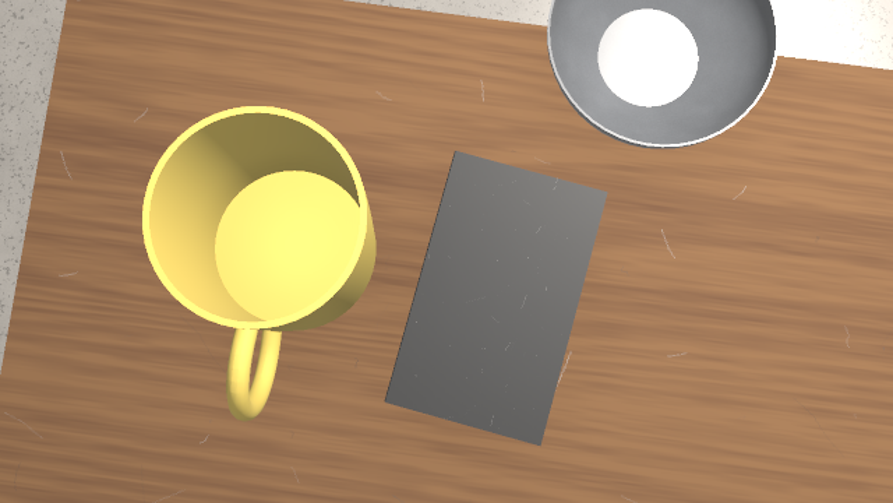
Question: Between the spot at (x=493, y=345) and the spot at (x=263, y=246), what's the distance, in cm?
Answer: 15.8

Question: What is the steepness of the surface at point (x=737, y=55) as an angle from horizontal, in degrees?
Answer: 46

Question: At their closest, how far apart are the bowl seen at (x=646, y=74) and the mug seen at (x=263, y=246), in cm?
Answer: 11.3

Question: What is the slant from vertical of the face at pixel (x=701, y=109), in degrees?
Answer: 50

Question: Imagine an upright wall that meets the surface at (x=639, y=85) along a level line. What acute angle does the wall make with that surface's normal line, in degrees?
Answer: 0

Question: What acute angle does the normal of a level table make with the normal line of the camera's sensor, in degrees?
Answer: 7

